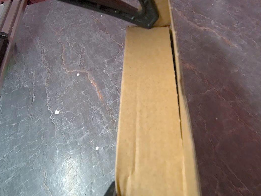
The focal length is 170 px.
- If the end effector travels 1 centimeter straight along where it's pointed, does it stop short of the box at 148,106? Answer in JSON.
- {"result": true}
